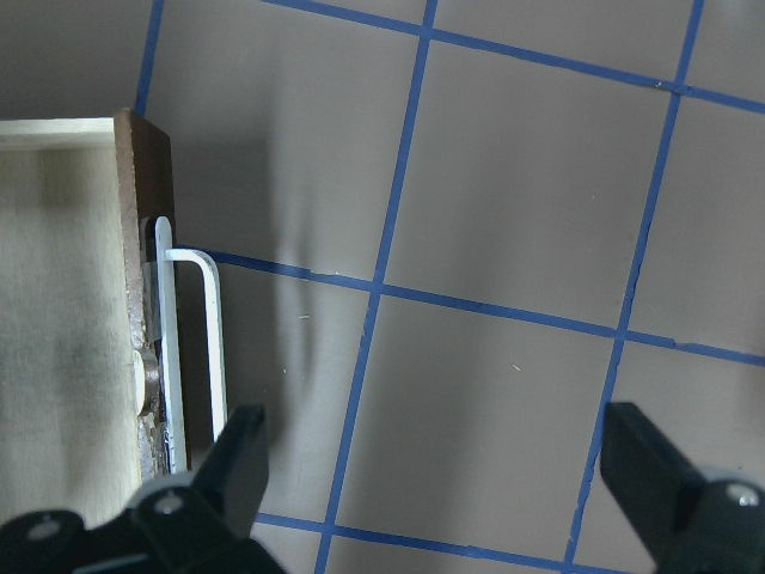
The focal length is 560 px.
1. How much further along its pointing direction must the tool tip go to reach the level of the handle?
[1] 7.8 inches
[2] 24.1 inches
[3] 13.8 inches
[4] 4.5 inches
[1]
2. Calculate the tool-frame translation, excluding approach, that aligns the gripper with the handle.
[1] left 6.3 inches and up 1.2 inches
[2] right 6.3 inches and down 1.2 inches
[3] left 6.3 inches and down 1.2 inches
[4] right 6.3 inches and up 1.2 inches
[1]
